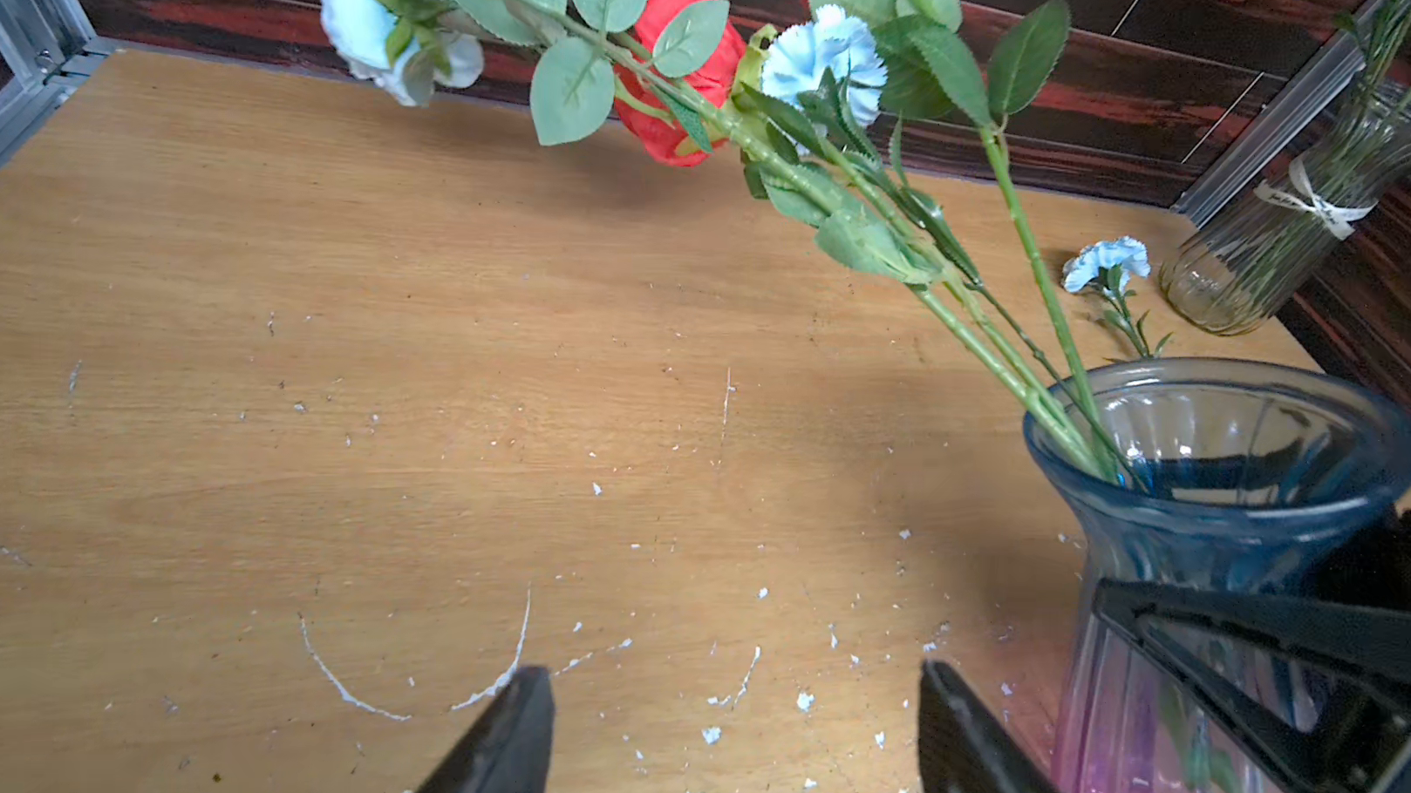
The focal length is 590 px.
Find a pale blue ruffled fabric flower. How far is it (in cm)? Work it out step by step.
Position in the image: (832, 42)
Edge pixels: (772, 41), (886, 77)
Size in pixels = √((886 - 772)² + (77 - 41)²) = 120 px
Physical size ≈ 5.7 cm
Depth = focal length × physical size / size in pixels = 590 × 5.7 / 120 = 28.0 cm
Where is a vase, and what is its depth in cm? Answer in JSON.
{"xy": [1262, 246], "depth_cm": 54.5}
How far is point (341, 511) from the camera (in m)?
0.290
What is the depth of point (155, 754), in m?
0.222
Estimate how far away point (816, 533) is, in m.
0.346
